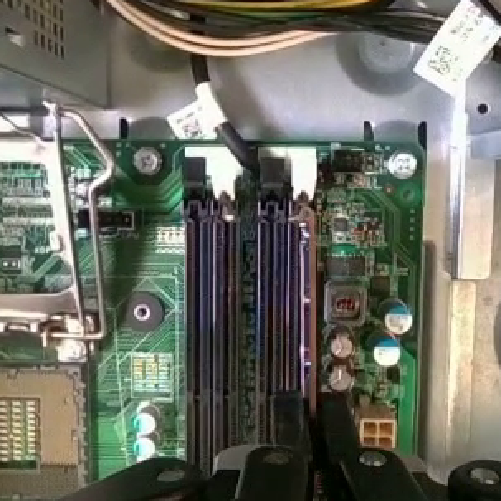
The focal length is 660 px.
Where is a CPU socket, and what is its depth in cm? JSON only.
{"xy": [7, 434], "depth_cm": 19.2}
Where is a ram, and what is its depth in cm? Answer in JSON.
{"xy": [310, 300], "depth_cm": 17.9}
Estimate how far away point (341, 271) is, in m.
0.19
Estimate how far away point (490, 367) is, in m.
0.20
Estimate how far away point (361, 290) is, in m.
0.18
